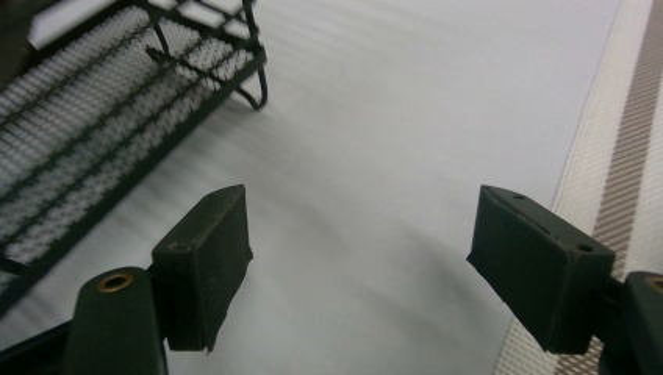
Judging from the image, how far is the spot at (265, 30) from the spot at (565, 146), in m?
0.16
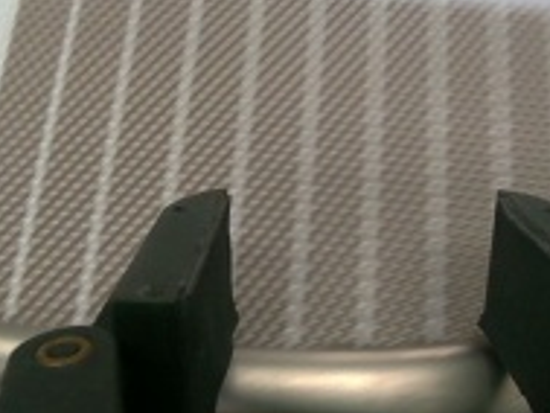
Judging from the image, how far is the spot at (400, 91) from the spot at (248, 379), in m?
0.06
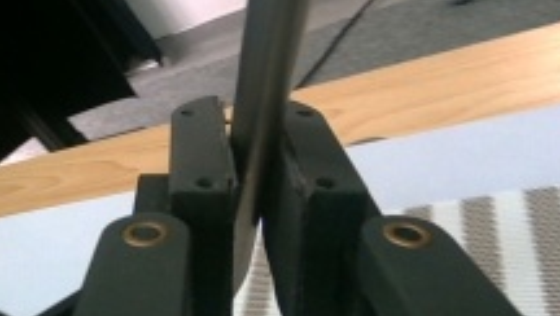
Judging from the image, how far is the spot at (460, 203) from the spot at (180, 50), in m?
1.88
